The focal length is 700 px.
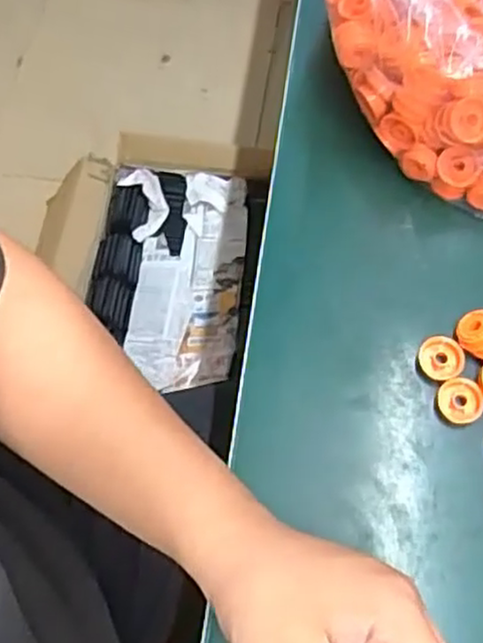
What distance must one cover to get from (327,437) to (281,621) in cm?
12.5

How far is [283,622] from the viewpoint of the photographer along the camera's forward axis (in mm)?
298

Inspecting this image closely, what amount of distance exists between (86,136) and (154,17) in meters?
0.299

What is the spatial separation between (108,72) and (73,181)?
1.462 feet

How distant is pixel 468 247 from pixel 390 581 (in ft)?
0.729

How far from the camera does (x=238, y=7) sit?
1475 mm

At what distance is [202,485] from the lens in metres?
0.342

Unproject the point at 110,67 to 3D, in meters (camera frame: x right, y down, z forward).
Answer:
(-0.272, -0.531, 1.479)

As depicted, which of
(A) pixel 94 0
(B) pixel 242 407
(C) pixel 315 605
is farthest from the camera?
(A) pixel 94 0

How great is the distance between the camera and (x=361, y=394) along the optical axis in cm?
41.0

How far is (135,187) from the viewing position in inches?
45.52

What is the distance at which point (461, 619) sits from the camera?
35.9 cm

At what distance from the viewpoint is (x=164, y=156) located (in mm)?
1150

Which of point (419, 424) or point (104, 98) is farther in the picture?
point (104, 98)

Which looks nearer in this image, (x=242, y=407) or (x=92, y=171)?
(x=242, y=407)

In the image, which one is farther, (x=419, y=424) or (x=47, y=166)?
(x=47, y=166)

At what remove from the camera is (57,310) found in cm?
37.4

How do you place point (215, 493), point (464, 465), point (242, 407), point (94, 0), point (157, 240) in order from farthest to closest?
point (94, 0), point (157, 240), point (242, 407), point (464, 465), point (215, 493)

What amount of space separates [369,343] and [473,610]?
0.156 m

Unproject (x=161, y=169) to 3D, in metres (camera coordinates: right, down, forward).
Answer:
(-0.130, -0.250, 1.159)

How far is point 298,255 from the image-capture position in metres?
0.463

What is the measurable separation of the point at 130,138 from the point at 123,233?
164 millimetres

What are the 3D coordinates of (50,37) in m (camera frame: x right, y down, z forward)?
(-0.400, -0.601, 1.506)
